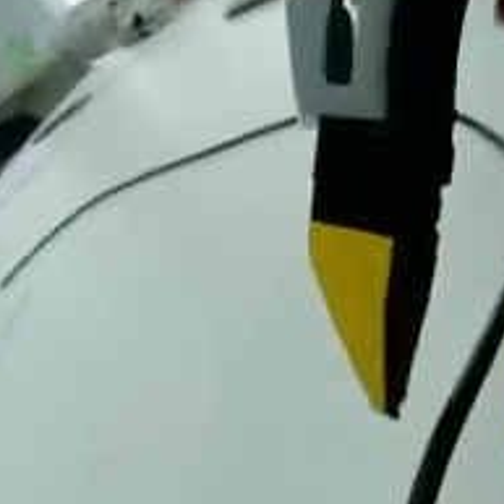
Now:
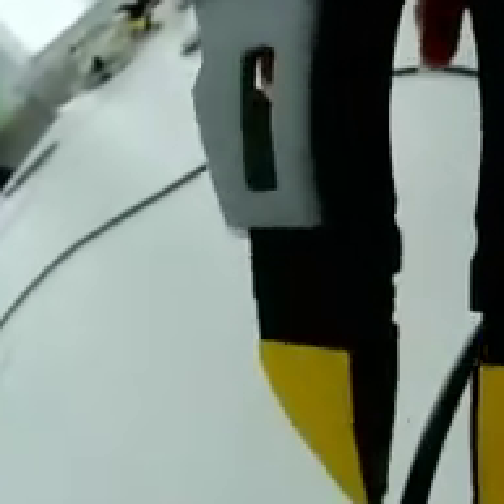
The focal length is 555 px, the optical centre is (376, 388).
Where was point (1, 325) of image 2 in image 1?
[19, 267]
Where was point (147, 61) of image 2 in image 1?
[188, 22]
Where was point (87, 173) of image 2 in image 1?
[119, 126]
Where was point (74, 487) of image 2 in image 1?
[81, 432]
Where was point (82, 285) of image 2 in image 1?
[106, 234]
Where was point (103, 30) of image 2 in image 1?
out of view
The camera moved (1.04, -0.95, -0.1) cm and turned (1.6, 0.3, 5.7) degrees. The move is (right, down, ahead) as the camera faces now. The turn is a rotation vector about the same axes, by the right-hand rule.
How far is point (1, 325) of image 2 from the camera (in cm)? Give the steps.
In image 1: (19, 267)
Lens distortion: too large to triangulate
Depth by eye ≈ 58.8 cm
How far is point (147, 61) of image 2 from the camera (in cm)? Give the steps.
In image 1: (188, 22)
Lens distortion: too large to triangulate
Depth by eye ≈ 102.8 cm
